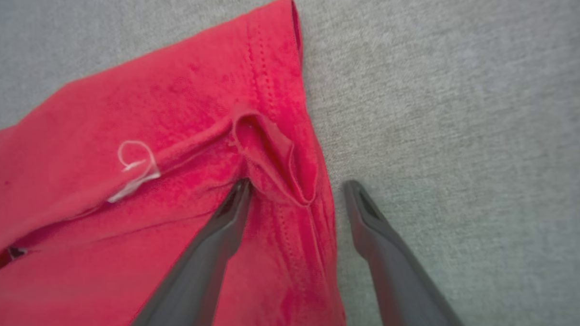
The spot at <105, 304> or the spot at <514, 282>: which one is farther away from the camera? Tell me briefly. I think the spot at <105, 304>.
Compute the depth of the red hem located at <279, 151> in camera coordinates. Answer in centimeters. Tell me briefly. Approximately 9.2cm.
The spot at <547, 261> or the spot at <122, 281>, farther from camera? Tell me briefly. The spot at <122, 281>, it's more distant.
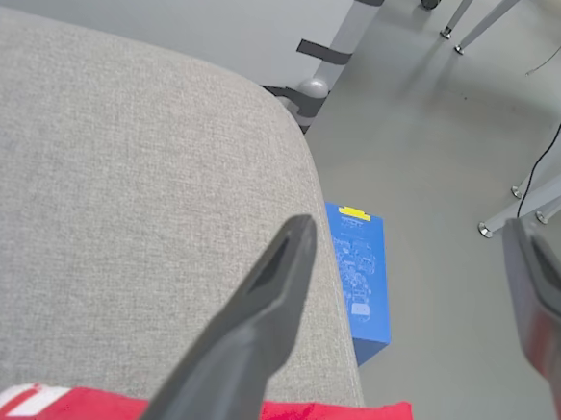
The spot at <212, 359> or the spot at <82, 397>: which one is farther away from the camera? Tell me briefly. I think the spot at <82, 397>.
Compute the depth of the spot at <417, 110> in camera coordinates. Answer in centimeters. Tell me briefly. Approximately 128.3cm.
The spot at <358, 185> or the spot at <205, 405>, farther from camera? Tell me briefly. The spot at <358, 185>, it's more distant.
